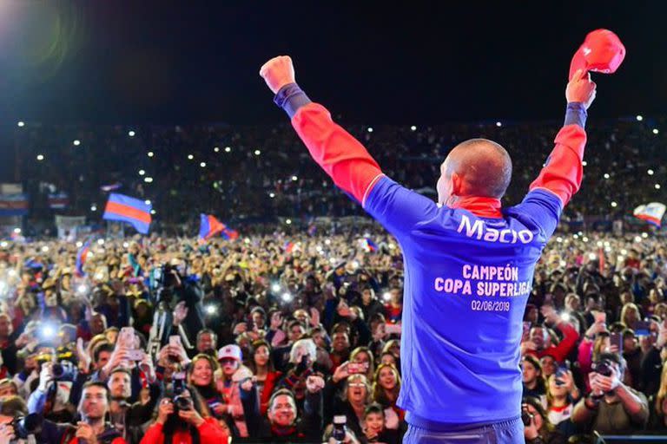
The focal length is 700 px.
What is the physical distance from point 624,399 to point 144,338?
5259 millimetres

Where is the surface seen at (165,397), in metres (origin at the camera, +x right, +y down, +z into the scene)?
(-1.12, 1.18, 4.70)

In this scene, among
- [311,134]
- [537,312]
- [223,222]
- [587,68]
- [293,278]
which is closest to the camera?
[311,134]

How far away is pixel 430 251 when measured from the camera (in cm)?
181

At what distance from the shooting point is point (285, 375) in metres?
6.62

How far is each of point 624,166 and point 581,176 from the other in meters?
78.9

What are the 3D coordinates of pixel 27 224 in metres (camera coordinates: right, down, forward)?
(-26.96, 0.19, 61.97)

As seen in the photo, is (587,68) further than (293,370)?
No

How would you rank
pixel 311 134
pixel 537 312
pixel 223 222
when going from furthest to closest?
pixel 223 222 → pixel 537 312 → pixel 311 134

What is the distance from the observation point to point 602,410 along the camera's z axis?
514 cm

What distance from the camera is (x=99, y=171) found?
7725 centimetres

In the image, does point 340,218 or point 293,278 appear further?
point 340,218

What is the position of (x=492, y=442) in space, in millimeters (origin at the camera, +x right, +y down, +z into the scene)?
(418, 580, 1846)

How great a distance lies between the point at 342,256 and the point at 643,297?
43.8ft

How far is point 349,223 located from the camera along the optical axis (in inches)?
2616

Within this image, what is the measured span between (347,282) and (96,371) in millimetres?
7073

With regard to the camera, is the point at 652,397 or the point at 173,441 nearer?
the point at 173,441

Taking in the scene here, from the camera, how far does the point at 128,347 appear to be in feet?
20.2

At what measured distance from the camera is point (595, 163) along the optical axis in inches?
2982

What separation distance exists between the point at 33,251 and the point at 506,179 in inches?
987

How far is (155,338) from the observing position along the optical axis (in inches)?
320

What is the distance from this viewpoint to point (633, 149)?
76.9 m

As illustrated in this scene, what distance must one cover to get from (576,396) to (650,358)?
173 centimetres
